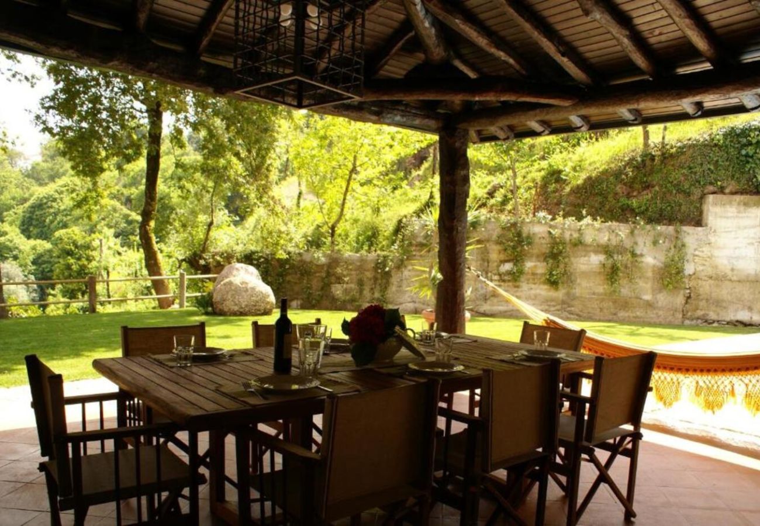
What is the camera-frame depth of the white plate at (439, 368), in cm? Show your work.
Edge pixels: (407, 366), (464, 369)
Physical size across the view ≈ 22.1 cm
Size in the image = √((464 − 407)² + (369 − 366)²) = 57 px
Focal length ≈ 610 px
Distance = focal length × physical size / size in the image = 610 × 22.1 / 57 = 236.5 cm
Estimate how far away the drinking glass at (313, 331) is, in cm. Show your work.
Edge pixels: (295, 332), (327, 330)
Physical size across the view ≈ 11.8 cm
Size in the image = √((327 − 295)² + (332 − 330)²) = 32 px
Distance = focal length × physical size / size in the image = 610 × 11.8 / 32 = 224.9 cm
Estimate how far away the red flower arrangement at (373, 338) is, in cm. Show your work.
Edge pixels: (349, 342), (405, 321)
Physical size across the view ≈ 23.0 cm
Size in the image = √((405 − 349)² + (342 − 321)²) = 60 px
Distance = focal length × physical size / size in the image = 610 × 23.0 / 60 = 233.8 cm
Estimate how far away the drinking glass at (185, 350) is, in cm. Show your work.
Edge pixels: (184, 334), (183, 366)
Physical size across the view ≈ 12.2 cm
Size in the image = √((184 − 183)² + (366 − 334)²) = 32 px
Distance = focal length × physical size / size in the image = 610 × 12.2 / 32 = 232.6 cm
